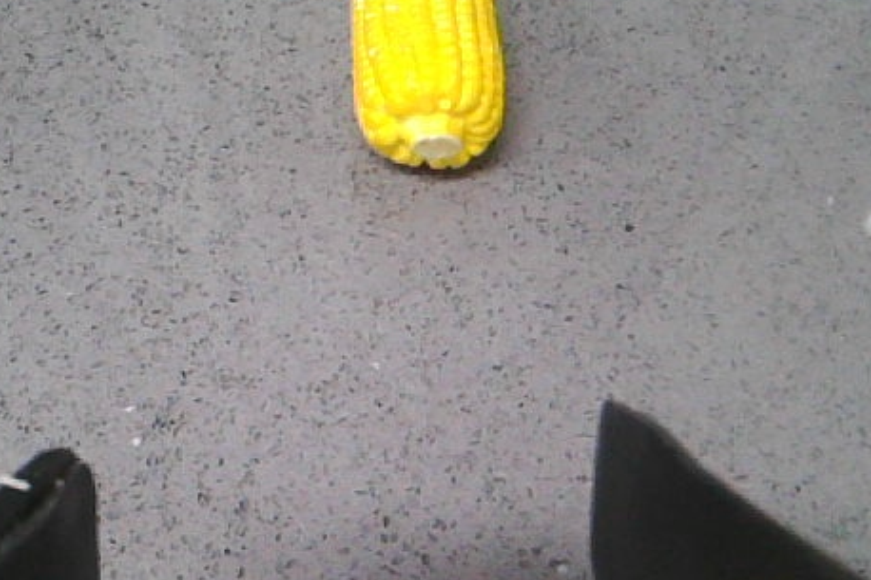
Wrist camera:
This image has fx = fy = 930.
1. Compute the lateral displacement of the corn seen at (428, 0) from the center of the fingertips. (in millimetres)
right by 28
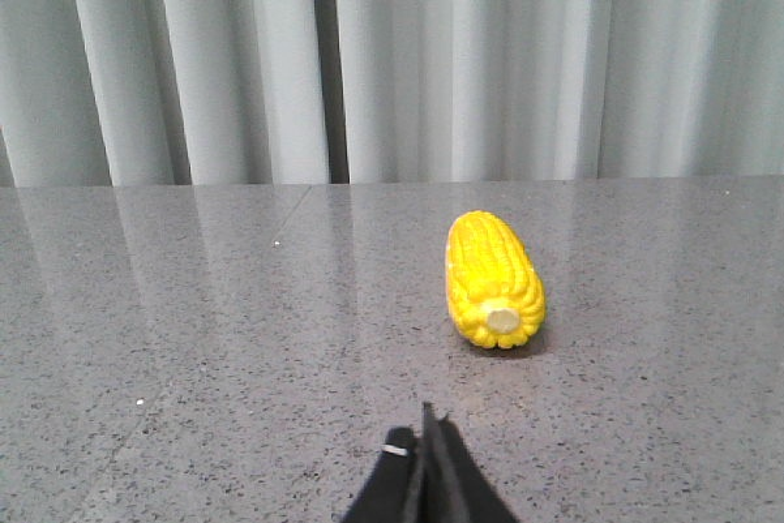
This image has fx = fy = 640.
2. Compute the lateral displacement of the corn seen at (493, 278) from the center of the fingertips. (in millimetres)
right by 37
